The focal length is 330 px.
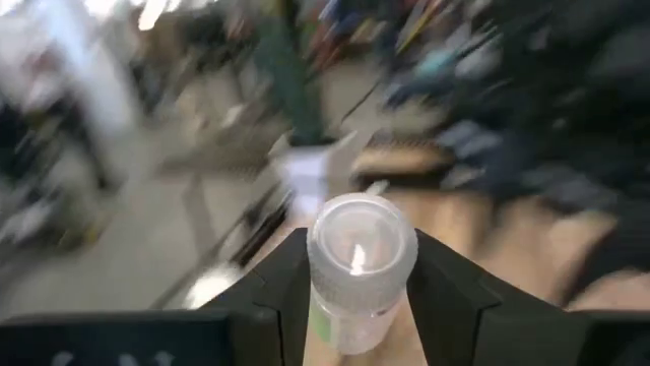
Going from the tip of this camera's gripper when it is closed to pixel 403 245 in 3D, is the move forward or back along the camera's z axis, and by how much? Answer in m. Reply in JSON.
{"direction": "back", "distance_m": 0.021}

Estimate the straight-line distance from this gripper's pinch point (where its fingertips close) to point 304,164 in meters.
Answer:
0.417

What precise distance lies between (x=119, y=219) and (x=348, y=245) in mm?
2969

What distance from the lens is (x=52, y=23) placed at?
106.54 inches

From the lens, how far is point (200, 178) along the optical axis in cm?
305.7

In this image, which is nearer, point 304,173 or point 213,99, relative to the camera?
point 304,173

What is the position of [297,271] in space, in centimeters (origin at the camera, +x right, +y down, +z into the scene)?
(-0.7, 2.0, 7.5)

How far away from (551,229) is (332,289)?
50.9cm

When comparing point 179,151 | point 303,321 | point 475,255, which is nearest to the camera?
point 303,321

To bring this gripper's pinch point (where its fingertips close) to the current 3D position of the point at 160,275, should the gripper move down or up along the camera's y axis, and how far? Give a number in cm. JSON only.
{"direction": "down", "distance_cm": 47.9}

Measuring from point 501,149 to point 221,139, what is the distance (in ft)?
13.343

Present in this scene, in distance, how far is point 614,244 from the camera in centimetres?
17.2

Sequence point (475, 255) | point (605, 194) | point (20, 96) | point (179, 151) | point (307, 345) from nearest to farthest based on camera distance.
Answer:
1. point (605, 194)
2. point (307, 345)
3. point (475, 255)
4. point (20, 96)
5. point (179, 151)

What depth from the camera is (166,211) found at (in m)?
2.540

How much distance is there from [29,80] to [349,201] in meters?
3.444

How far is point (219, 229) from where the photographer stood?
215.2cm

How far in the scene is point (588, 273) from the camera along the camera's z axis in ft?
0.567

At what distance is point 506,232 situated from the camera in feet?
1.604

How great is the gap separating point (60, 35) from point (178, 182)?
5.093ft

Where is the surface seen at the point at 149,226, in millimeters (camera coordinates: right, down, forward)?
(-1286, 288, 2360)

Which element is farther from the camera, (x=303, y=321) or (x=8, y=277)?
(x=8, y=277)

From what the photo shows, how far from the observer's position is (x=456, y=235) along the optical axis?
505 millimetres

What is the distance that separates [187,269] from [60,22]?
2.529 metres

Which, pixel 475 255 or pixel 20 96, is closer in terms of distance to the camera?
pixel 475 255

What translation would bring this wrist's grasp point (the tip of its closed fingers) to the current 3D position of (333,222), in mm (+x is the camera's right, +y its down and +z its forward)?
(-9, -9, -16)

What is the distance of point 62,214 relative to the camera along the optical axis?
2.441m

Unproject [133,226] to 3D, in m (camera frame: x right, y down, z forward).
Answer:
(-1.432, 0.294, 2.405)
